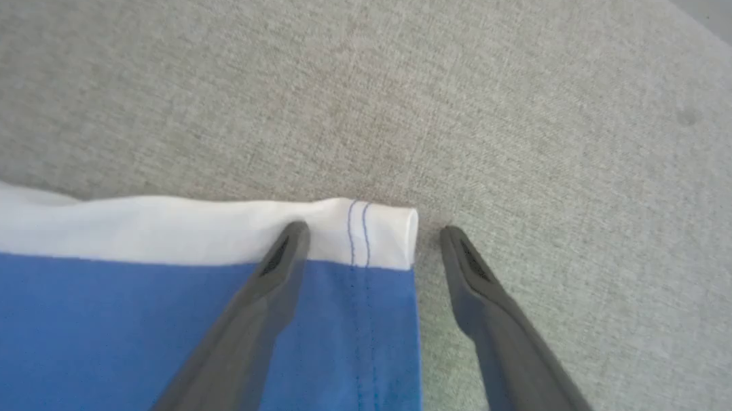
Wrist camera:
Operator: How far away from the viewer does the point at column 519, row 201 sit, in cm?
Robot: 11
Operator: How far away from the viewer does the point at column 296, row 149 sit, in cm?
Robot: 10
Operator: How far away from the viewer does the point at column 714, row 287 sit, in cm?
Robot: 13
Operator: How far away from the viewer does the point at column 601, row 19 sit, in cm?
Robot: 13
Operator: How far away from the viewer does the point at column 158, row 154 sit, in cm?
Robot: 9
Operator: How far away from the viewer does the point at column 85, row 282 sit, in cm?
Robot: 9
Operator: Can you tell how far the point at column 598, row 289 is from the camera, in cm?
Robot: 12
